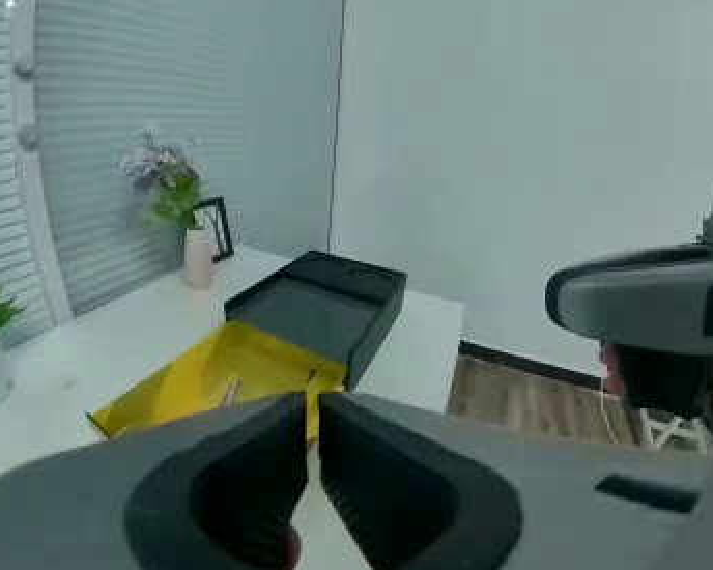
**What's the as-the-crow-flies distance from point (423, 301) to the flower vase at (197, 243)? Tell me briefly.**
About 46.7 cm, straight-line.

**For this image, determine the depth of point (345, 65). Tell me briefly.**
108.1 cm.

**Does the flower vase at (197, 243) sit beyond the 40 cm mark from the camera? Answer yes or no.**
Yes

